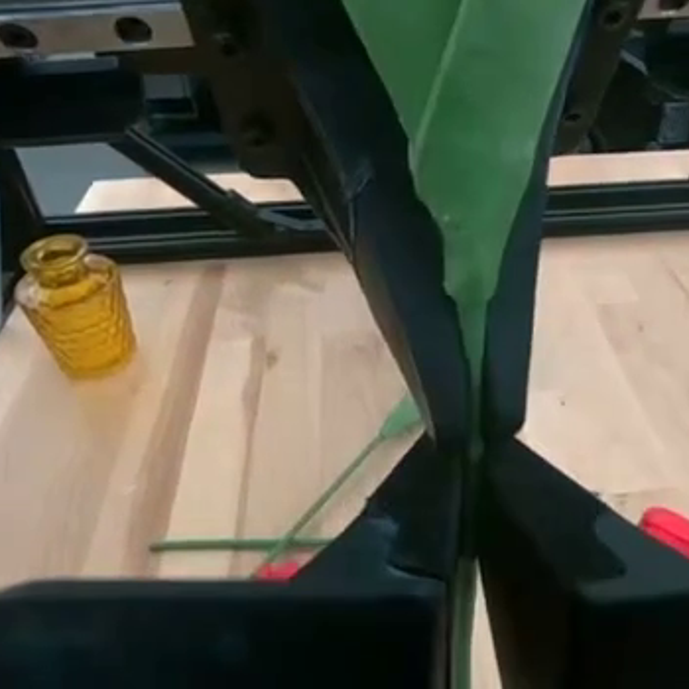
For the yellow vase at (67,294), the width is sixty-eight millimetres.
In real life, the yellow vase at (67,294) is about one hundred twelve millimetres long.
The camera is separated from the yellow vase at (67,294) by four hundred sixty millimetres.
